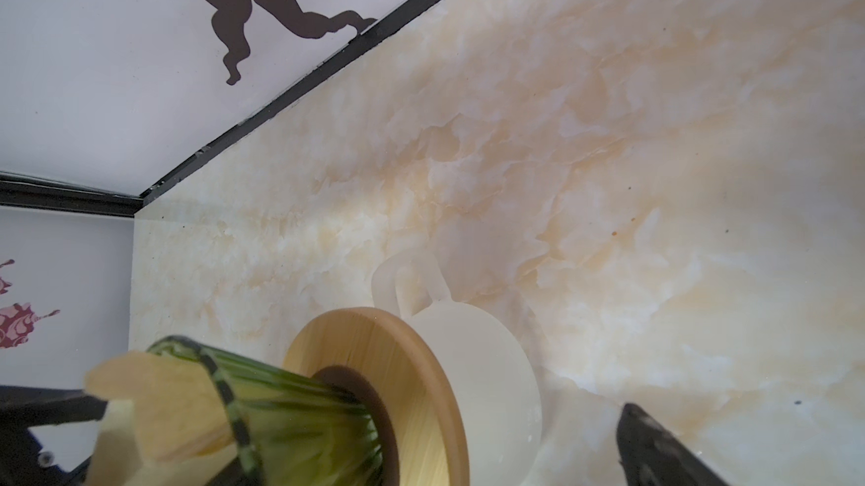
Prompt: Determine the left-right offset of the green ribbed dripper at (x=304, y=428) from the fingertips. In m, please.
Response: left by 0.040 m

